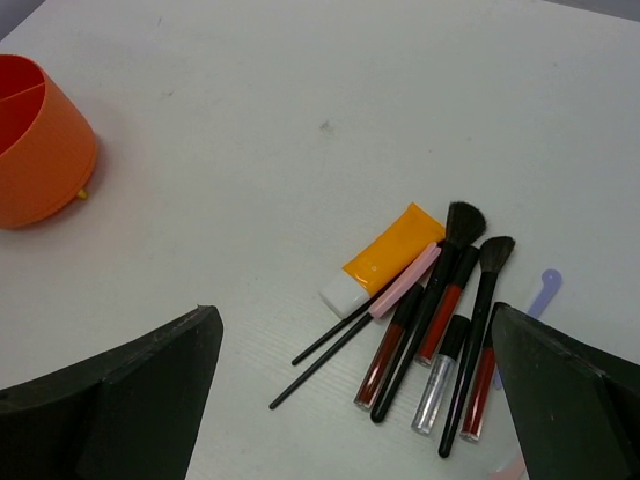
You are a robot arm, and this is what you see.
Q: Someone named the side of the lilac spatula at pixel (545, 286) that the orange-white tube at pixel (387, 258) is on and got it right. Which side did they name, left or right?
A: left
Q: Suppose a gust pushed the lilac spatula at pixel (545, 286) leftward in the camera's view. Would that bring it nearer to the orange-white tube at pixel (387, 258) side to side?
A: yes
